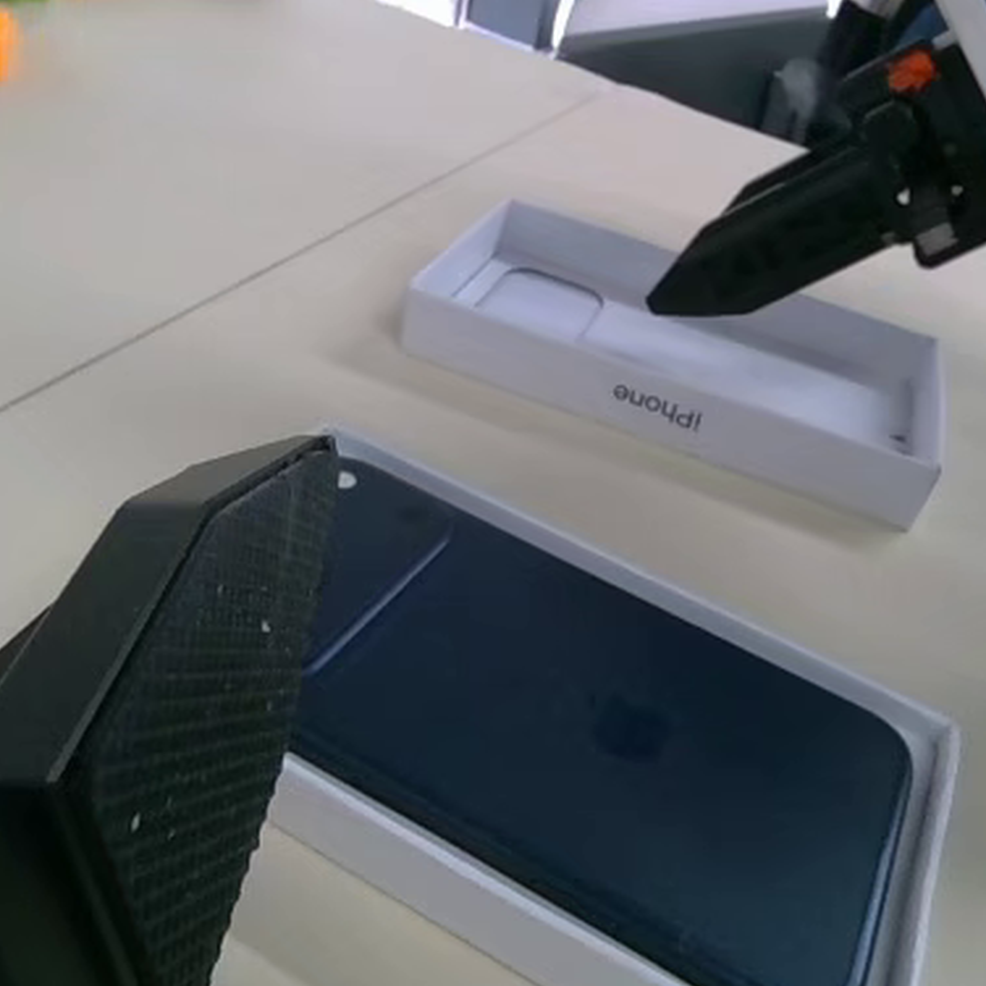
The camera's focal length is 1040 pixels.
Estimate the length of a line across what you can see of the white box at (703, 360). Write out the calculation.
Actual size ~ 17.9 cm
Edges: (429, 267), (943, 442)
Apparent size = sqrt((943 - 429)**2 + (442 - 267)**2) = 543 px
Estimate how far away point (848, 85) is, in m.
0.291
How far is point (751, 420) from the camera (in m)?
0.317
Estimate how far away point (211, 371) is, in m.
0.305
